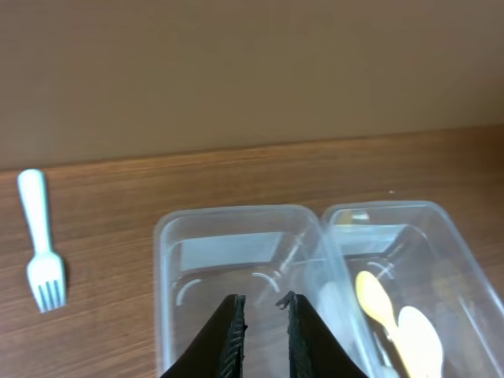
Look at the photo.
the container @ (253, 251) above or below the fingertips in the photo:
above
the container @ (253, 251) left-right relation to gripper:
left
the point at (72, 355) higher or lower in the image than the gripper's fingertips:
lower
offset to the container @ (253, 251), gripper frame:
left 15 mm, down 125 mm, forward 197 mm
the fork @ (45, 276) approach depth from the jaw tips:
166 mm
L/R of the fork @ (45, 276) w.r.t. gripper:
left
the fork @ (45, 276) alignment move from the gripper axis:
left 200 mm, down 130 mm
